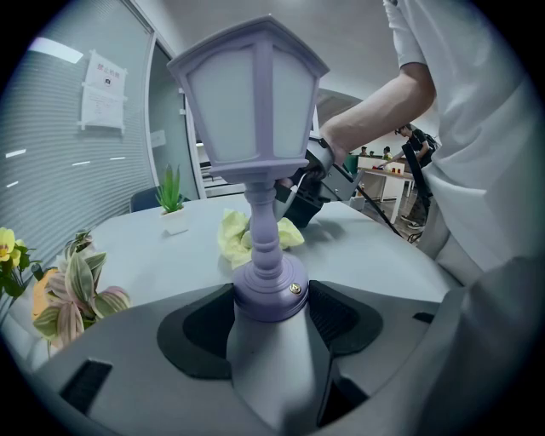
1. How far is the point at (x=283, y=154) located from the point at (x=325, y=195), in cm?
Just about 12.4 cm.
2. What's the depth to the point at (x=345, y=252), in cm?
The point at (x=345, y=252) sits about 15.6 cm away.
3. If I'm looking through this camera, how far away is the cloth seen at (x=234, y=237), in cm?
Its depth is about 13.2 cm.
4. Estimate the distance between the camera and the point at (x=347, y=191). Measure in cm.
Approximately 15.2 cm.
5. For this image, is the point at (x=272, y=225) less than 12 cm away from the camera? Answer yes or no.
yes
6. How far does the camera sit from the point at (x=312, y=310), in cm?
Depth: 9.5 cm.
